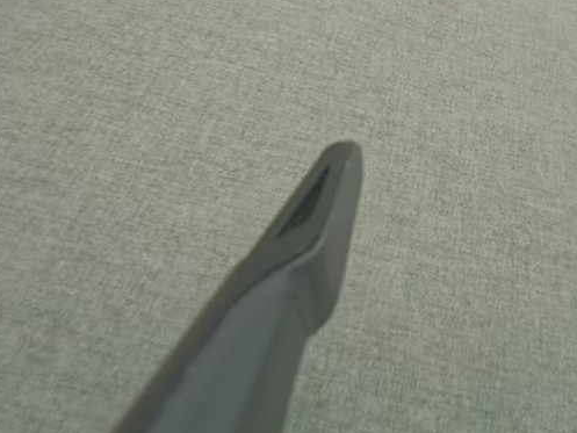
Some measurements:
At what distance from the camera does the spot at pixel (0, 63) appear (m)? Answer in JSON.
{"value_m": 0.204}
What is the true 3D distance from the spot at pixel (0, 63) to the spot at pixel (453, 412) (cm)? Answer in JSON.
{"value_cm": 17.5}
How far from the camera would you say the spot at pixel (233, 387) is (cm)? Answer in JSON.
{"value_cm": 7.2}
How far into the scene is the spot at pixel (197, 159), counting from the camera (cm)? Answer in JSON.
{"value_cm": 18.9}
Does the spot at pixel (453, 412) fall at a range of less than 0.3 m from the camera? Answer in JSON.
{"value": true}
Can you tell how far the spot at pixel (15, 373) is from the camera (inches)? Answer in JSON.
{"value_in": 6.2}
